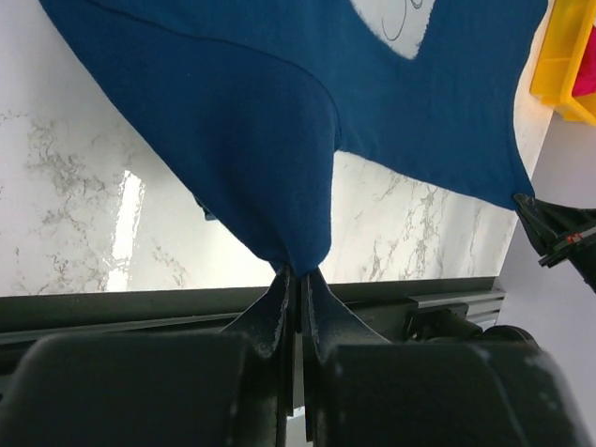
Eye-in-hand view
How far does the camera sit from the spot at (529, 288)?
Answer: 77.2 cm
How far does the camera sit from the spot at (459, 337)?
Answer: 53.7 cm
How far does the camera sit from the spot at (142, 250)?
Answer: 25.7 cm
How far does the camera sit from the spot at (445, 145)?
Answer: 45.5 cm
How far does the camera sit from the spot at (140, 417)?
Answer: 3.0 cm
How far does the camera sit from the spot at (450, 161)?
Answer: 46.6 cm
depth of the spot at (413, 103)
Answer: 40.2 cm
